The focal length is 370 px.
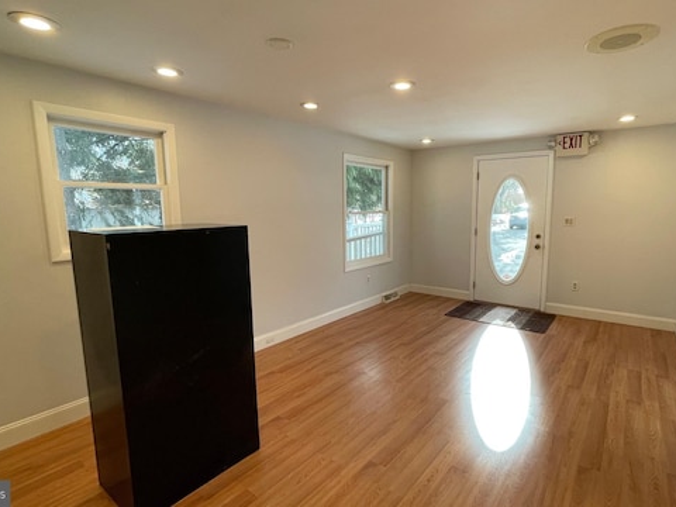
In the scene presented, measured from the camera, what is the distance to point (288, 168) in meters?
4.01

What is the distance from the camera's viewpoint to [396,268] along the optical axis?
5761 millimetres

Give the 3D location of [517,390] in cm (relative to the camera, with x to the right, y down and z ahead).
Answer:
(143, 108, 278)

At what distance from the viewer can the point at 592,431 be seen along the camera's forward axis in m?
2.23

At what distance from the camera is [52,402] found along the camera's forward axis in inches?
106

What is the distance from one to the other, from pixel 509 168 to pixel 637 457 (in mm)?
3746

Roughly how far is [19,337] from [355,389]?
2.23m

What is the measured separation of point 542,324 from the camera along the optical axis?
166 inches

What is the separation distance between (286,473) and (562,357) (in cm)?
273

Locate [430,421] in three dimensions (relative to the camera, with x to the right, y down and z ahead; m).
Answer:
(0.64, 1.15, 2.48)

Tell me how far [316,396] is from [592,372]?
93.4 inches

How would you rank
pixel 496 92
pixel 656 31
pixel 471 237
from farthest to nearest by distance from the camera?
pixel 471 237
pixel 496 92
pixel 656 31

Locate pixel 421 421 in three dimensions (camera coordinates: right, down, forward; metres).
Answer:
(0.58, 1.15, 2.49)

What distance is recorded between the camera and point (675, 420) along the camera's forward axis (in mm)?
2278

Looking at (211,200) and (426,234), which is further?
(426,234)

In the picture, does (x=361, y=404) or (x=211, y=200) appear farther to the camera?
(x=211, y=200)

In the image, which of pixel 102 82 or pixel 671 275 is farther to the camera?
pixel 671 275

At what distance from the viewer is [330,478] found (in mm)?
2041

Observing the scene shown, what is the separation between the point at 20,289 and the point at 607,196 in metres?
5.46

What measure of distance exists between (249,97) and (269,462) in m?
2.65

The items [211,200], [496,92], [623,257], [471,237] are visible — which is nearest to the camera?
[496,92]

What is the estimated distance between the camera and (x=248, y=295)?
88.6 inches

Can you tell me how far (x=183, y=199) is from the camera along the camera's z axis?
3197 millimetres
